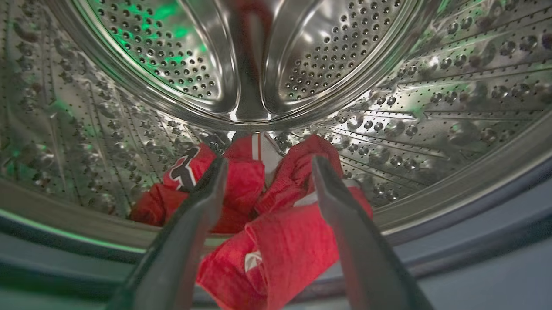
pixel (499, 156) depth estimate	5in
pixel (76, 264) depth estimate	5in
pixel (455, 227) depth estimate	5in
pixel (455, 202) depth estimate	5in
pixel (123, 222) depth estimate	6in
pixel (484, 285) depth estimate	4in
